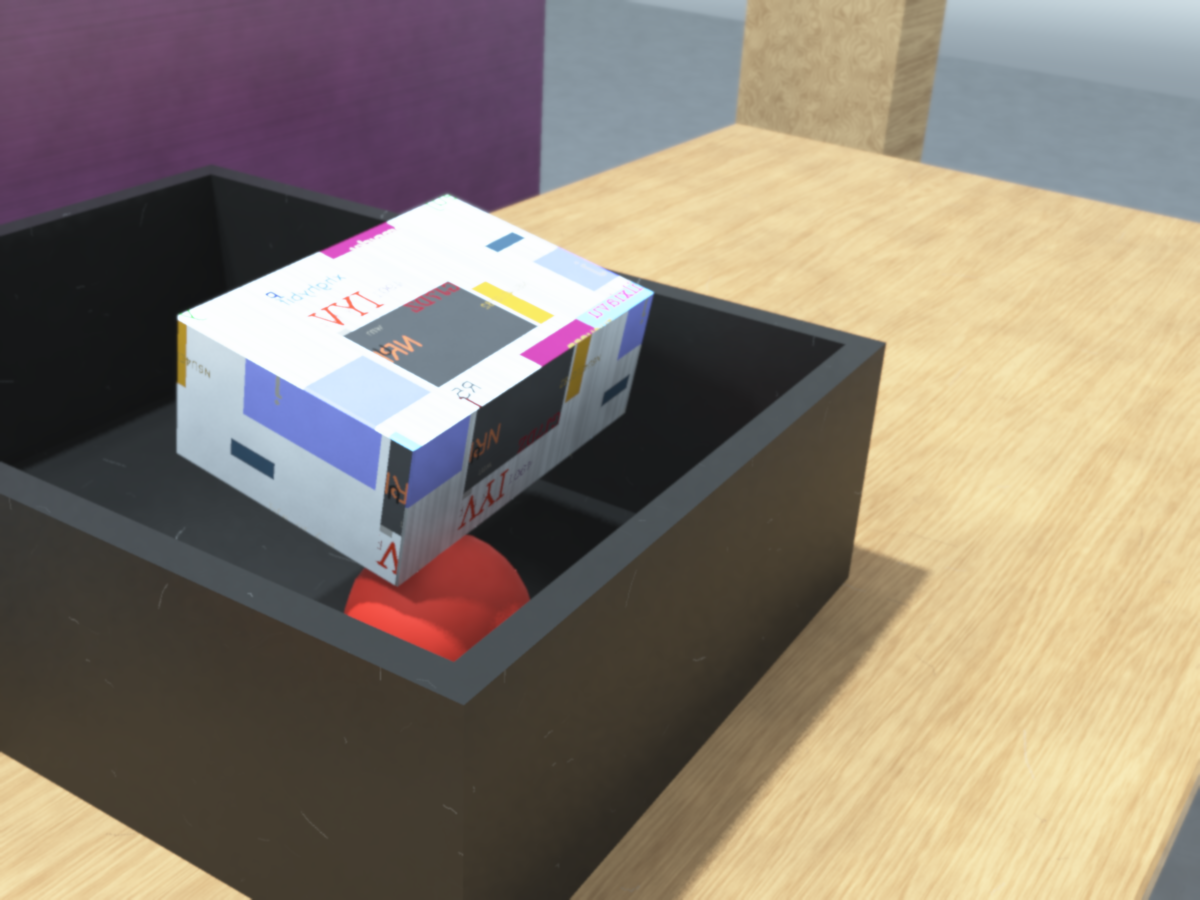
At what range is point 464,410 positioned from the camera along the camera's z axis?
0.47 metres

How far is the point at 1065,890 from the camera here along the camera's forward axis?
1.536ft

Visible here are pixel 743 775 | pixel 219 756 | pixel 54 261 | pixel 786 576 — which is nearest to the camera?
pixel 219 756

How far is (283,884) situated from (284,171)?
911 mm

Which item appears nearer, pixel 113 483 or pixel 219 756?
pixel 219 756

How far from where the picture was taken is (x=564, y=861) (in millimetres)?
440

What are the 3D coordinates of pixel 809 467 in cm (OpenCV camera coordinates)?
(8.3, 0.7, 54.0)

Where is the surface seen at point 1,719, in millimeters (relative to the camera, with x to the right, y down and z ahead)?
(-217, 98, 492)

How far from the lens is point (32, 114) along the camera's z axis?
1.01m

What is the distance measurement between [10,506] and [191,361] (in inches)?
3.33

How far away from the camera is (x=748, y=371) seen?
0.61 metres

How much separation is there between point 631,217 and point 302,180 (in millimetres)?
346

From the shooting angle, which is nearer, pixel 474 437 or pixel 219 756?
pixel 219 756

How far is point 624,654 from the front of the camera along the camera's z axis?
433mm

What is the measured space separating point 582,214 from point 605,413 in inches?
21.51

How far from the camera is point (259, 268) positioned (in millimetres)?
751

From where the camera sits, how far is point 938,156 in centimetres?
365.6
